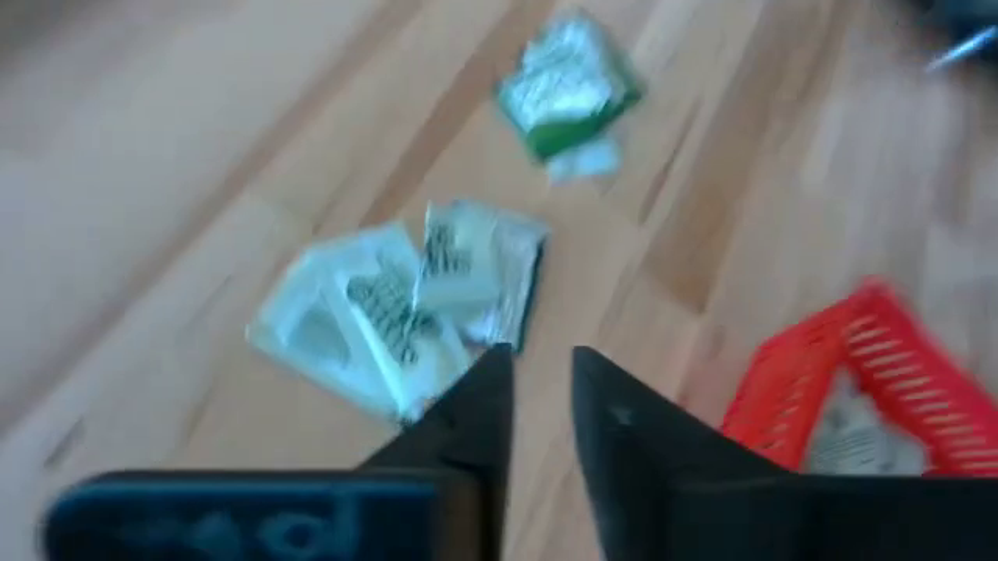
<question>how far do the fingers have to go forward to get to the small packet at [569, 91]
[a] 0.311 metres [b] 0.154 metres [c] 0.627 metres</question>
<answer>[b]</answer>
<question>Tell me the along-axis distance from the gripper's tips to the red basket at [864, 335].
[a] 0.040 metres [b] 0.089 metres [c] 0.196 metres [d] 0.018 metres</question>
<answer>[b]</answer>
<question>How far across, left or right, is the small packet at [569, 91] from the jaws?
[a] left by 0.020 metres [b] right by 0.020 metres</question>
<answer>[b]</answer>
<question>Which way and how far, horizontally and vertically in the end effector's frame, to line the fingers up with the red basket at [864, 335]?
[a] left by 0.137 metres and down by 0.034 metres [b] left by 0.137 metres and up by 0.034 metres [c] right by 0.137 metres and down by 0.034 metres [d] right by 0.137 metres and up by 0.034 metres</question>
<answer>[c]</answer>
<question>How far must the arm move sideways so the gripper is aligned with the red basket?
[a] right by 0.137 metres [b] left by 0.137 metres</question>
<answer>[a]</answer>
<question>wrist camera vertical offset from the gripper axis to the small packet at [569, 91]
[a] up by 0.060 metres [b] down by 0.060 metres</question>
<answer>[a]</answer>
